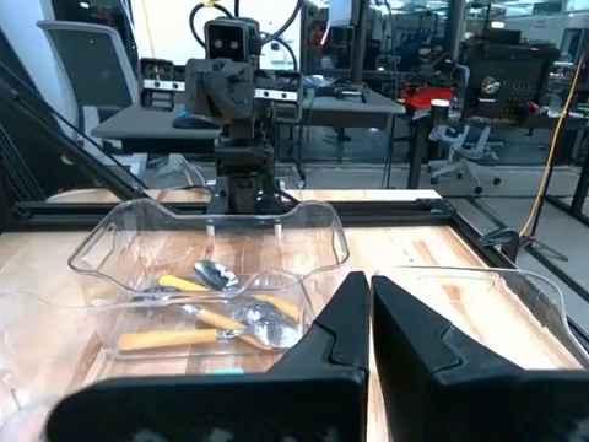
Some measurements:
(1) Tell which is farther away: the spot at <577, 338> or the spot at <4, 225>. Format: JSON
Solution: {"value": "spot at <4, 225>"}
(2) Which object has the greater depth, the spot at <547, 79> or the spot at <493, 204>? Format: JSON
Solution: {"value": "spot at <493, 204>"}
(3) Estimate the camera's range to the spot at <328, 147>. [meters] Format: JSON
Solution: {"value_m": 3.7}
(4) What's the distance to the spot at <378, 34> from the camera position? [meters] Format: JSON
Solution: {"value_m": 3.3}
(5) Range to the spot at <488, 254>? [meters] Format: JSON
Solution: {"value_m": 0.6}
